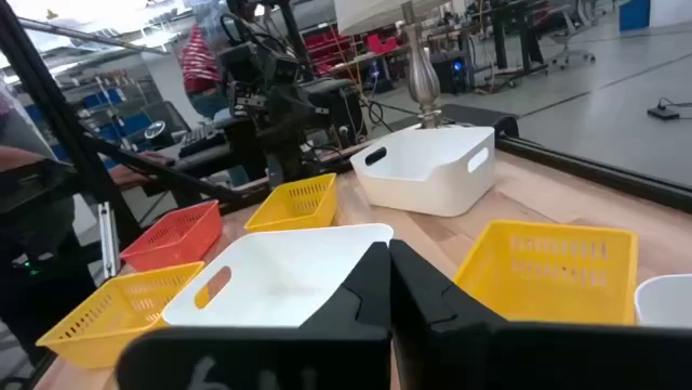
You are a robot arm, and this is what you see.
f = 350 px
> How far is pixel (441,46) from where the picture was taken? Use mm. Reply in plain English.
Seen from the camera, pixel (441,46) lies at a depth of 4131 mm.
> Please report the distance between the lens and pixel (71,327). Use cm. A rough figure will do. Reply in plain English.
In camera coordinates, pixel (71,327) has a depth of 41 cm.
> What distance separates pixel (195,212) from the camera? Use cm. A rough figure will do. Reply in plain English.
The distance between the lens and pixel (195,212) is 67 cm.
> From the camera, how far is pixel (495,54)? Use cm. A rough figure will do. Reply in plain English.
In this image, the depth of pixel (495,54) is roughly 430 cm.
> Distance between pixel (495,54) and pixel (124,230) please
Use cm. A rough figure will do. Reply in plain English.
The vector from pixel (495,54) to pixel (124,230) has a length of 465 cm.
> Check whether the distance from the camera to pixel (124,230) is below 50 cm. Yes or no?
No.
